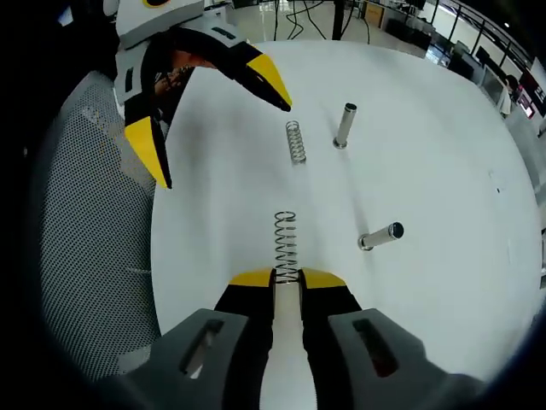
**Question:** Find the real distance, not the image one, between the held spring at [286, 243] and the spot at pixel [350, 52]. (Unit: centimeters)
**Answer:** Approximately 48.6 centimeters.

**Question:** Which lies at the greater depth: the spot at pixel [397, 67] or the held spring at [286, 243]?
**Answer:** The spot at pixel [397, 67] is farther.

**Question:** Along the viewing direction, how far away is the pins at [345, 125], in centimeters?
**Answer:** It's roughly 17.3 centimeters from the lens.

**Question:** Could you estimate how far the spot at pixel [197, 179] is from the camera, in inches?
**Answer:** Close to 7.7 inches.

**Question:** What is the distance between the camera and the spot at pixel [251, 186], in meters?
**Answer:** Roughly 0.190 meters.

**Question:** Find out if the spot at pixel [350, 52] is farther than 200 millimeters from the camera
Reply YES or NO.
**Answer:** YES

